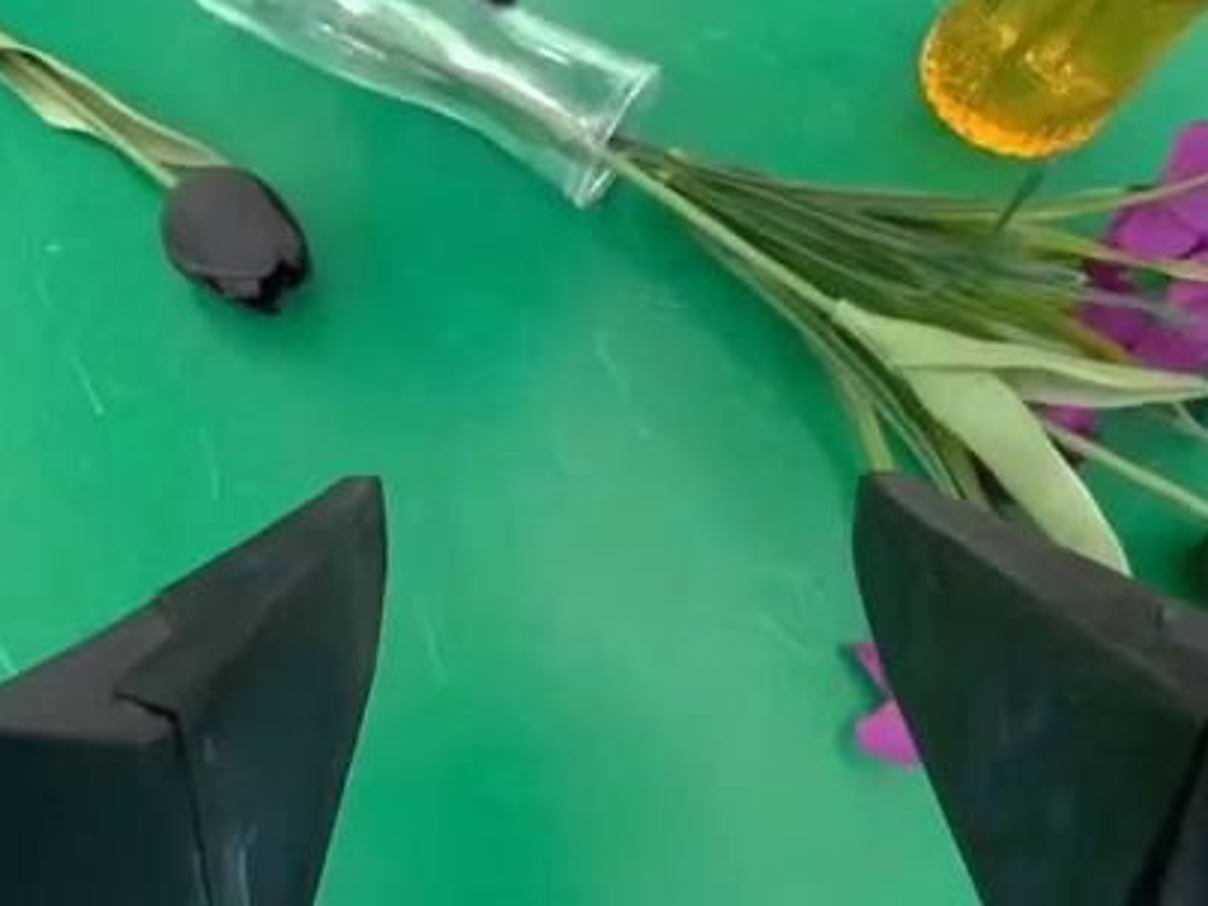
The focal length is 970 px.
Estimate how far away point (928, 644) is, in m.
0.09
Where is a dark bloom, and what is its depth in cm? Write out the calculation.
Position in the image: (228, 234)
Edge pixels: (175, 189), (294, 285)
Size in pixels = √((294 − 175)² + (285 − 189)²) = 153 px
Physical size ≈ 4.2 cm
Depth = focal length × physical size ÷ size in pixels = 970 × 4.2 ÷ 153 = 26.6 cm
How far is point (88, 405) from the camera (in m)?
0.28
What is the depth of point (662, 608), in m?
0.26
